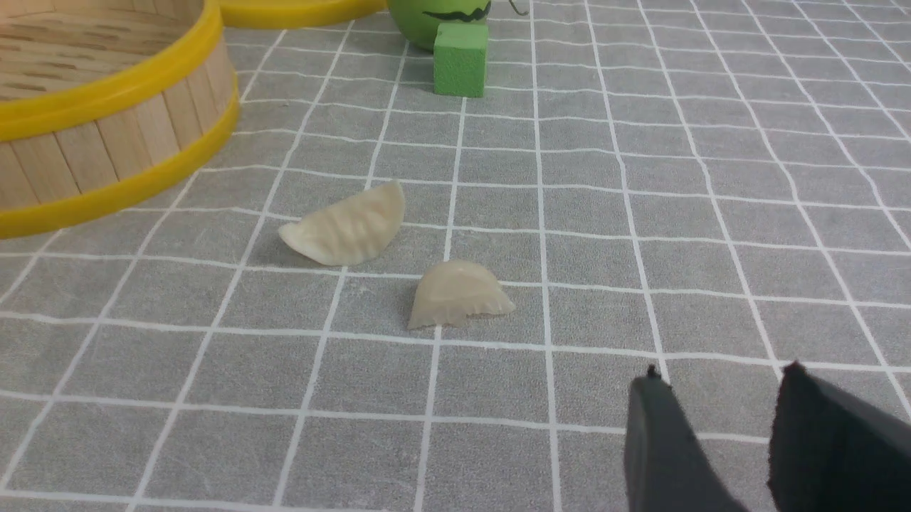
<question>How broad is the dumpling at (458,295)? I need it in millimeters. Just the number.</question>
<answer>41</answer>
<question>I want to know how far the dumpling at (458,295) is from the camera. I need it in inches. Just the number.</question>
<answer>11.9</answer>
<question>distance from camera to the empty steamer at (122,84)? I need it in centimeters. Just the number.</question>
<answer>30.8</answer>
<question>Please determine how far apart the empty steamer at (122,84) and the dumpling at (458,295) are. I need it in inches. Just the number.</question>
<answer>7.4</answer>
